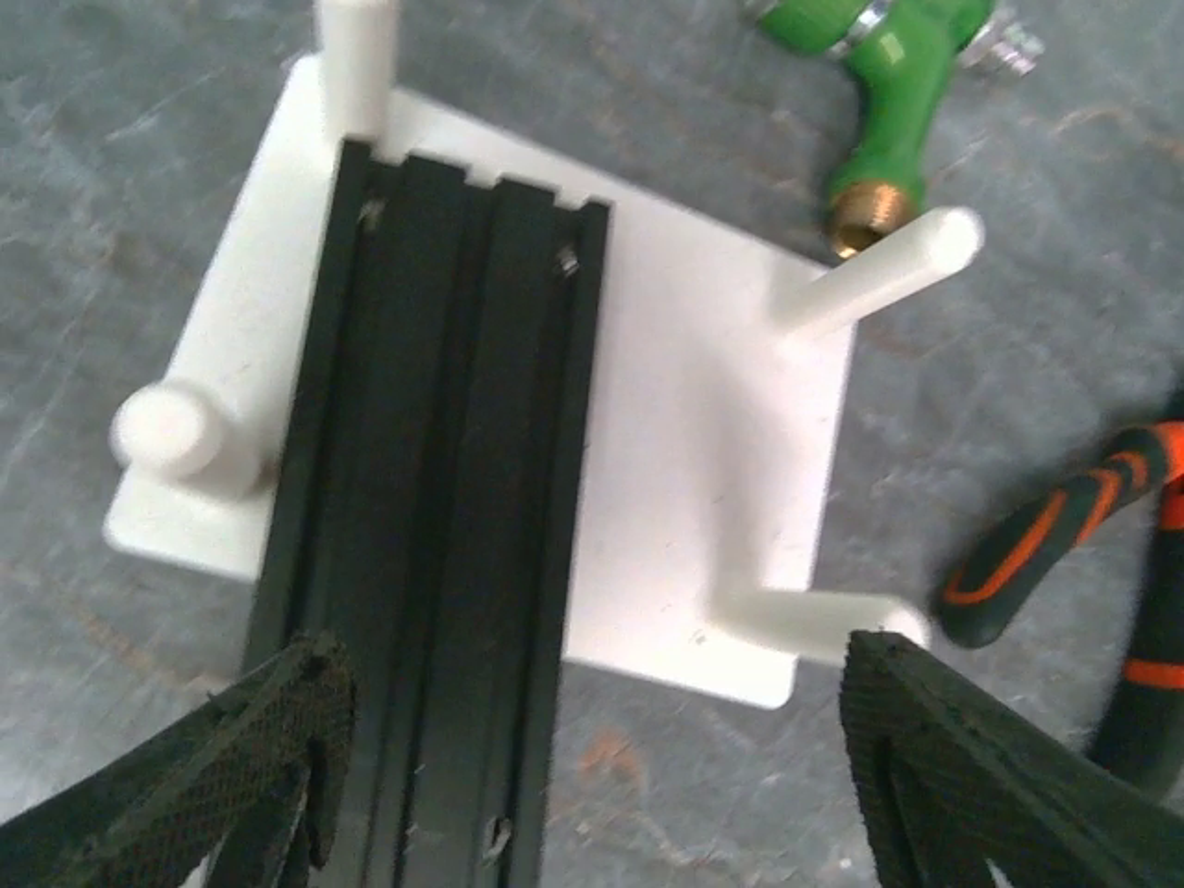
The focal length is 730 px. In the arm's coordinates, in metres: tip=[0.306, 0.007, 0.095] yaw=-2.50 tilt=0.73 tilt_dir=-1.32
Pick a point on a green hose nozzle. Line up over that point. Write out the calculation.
Green hose nozzle: pixel (901, 47)
Where the gripper would land: (523, 673)
Error right in the picture ≈ 0.117 m
Error up in the picture ≈ 0.185 m
Picture right, in the arm's axes = (cos(yaw), sin(yaw)) = (cos(-2.50), sin(-2.50)) = (-0.801, -0.598)
Picture up, in the arm's axes = (-sin(yaw), cos(yaw)) = (0.598, -0.801)
Move = error right * picture right + error up * picture up = 0.117 * (-0.801, -0.598) + 0.185 * (0.598, -0.801) = (0.017, -0.218) m
Target = tip + move = (0.306, 0.007) + (0.017, -0.218) = (0.323, -0.211) m
Distance to move = sqrt(0.017^2 + (-0.218)^2) = 0.219 m
Lined up to begin with (within 0.02 m)? 0.219 >= 0.02, so no
